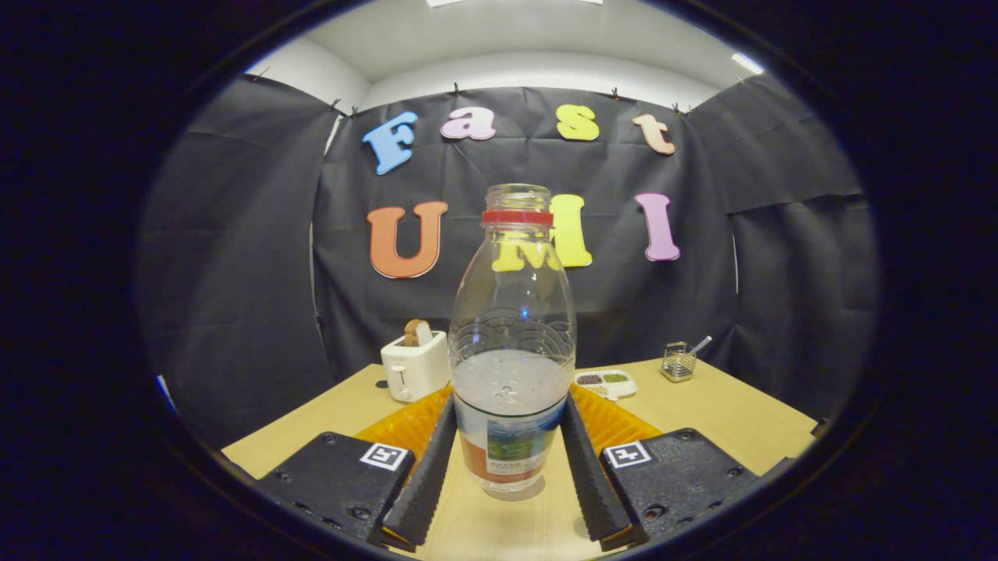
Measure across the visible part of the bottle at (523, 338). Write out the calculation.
Actual span ≈ 5.5 cm
Edges: (448, 338), (575, 338)
Span in pixels = 575 − 448 = 127 px
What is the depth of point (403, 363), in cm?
50.5
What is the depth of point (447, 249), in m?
0.820
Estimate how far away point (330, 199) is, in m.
0.774
